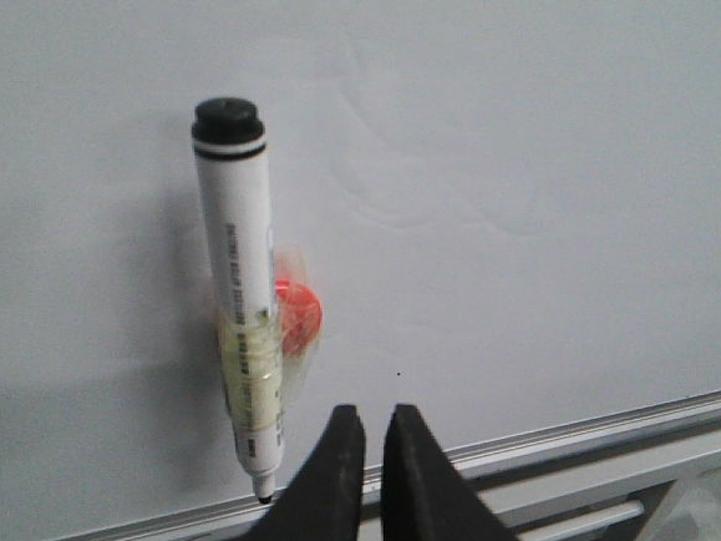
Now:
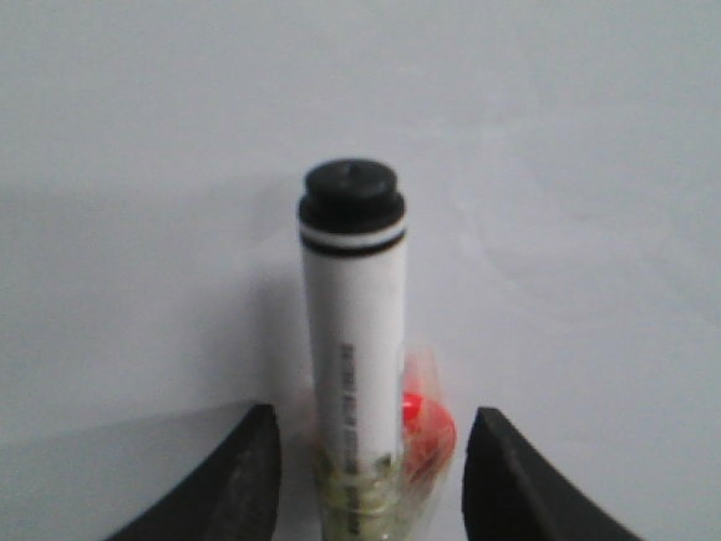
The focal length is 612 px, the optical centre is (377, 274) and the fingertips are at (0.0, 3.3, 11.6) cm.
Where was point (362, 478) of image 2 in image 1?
[248, 326]
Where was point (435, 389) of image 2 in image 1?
[303, 277]
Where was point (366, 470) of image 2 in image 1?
[251, 320]
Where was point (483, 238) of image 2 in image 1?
[329, 163]
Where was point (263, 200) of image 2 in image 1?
[165, 130]
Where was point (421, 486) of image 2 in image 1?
[297, 349]
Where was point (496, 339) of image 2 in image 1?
[344, 238]
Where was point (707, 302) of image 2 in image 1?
[496, 213]
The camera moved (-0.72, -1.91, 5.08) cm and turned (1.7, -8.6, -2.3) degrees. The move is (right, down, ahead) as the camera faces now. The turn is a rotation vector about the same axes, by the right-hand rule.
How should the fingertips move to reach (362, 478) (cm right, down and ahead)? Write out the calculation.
Match in image 1: (248, 326)
Lens distortion: small
Without the rotation = (248, 326) rotated by (-1.7, 8.6, 2.3) degrees = (339, 340)
Disparity in y = 340 - 478 = -138 px
Pixels from centre = 340 - 274 = 66 px
Depth = (focal length * move down - pixels from centre * move ahead) / disparity = (612 * (-1.91) - 66 * 5.08) / (-138) = (-1168.92 - 335.28) / (-138) = -1504.2 / (-138) = 10.9 cm
Right of the camera = (x - centre x) * depth / focal length = (362 - 377) * 10.9 / 612 = -0.3 cm
Down from the camera = (y - centre y) * depth / focal length = (478 - 274) * 10.9 / 612 = 3.6 cm
Offset = (right, down, depth) - fingertips = (-0.3, 3.6, 10.9) - (0.0, 3.3, 11.6) = (-0.3, 0.3, -0.7) cm
Between the fingers? yes
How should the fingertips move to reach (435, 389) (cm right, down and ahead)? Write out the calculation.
Match in image 1: (303, 277)
Lens distortion: small
Without the rotation = (303, 277) rotated by (-1.7, 8.6, 2.3) degrees = (395, 294)
Disparity in y = 294 - 389 = -95 px
Pixels from centre = 294 - 274 = 20 px
Depth = (focal length * move down - pixels from centre * move ahead) / disparity = (612 * (-1.91) - 20 * 5.08) / (-95) = (-1168.92 - 101.6) / (-95) = -1270.52 / (-95) = 13.4 cm
Right of the camera = (x - centre x) * depth / focal length = (435 - 377) * 13.4 / 612 = 1.3 cm
Down from the camera = (y - centre y) * depth / focal length = (389 - 274) * 13.4 / 612 = 2.5 cm
Offset = (right, down, depth) - fingertips = (1.3, 2.5, 13.4) - (0.0, 3.3, 11.6) = (1.3, -0.8, 1.8) cm
Between the fingers? no
